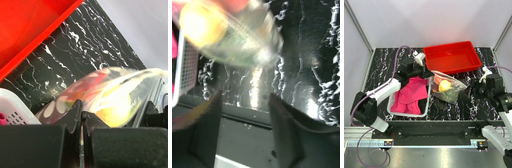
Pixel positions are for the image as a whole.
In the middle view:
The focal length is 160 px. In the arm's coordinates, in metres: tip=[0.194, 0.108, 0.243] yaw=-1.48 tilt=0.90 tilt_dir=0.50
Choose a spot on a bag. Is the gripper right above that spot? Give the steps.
Bag: pixel (237, 40)
Spot straight below the gripper: (291, 76)
Offset right in the picture: about -0.046 m
Offset up in the picture: about 0.062 m
Picture right, in the arm's axes = (cos(yaw), sin(yaw)) = (cos(-1.48), sin(-1.48)) = (0.091, -0.996)
Picture up, in the arm's axes = (-sin(yaw), cos(yaw)) = (0.996, 0.091)
Move = offset right * picture right + offset up * picture up = -0.046 * (0.091, -0.996) + 0.062 * (0.996, 0.091) = (0.058, 0.051) m
Target = tip + move = (0.194, 0.108) + (0.058, 0.051) = (0.252, 0.159) m
Length of the move = sqrt(0.058^2 + 0.051^2) = 0.077 m
Lined up (within 0.02 m)? 0.077 >= 0.02, so no
